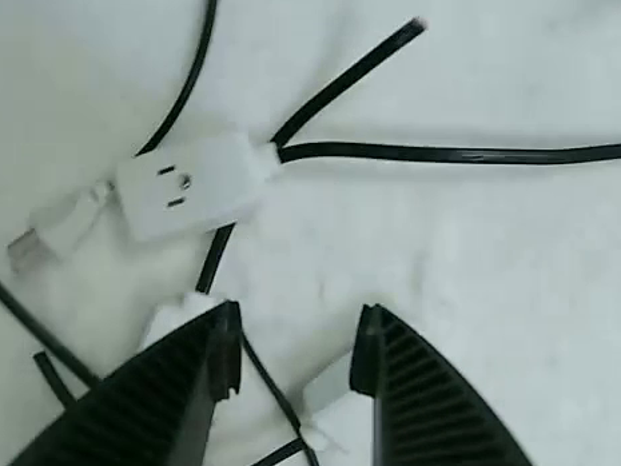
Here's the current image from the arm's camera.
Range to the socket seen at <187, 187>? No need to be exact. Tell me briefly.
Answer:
Looking through the camera, the socket seen at <187, 187> is about 9 inches away.
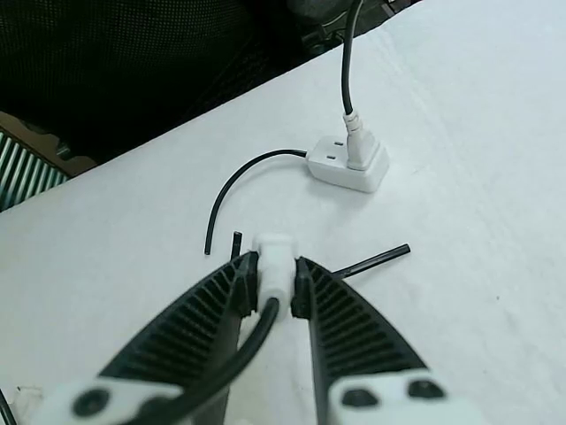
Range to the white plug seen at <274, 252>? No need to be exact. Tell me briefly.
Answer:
Looking through the camera, the white plug seen at <274, 252> is about 5 inches away.
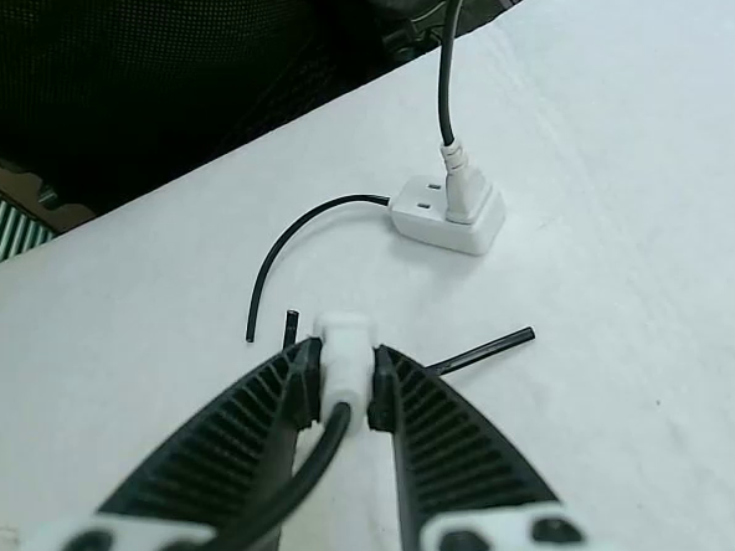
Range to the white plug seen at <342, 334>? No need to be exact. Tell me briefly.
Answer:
Looking through the camera, the white plug seen at <342, 334> is about 6 inches away.
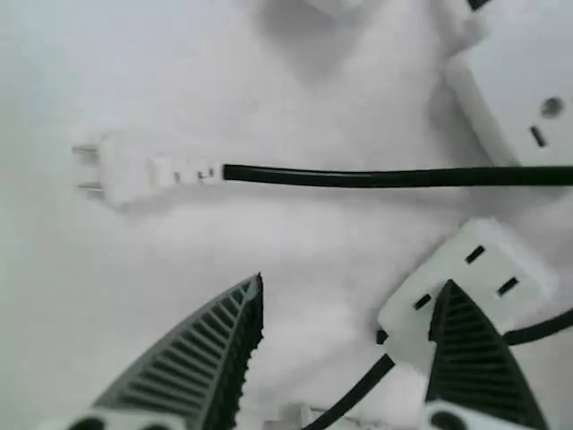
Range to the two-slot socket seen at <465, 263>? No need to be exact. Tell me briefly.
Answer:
Looking through the camera, the two-slot socket seen at <465, 263> is about 5 inches away.
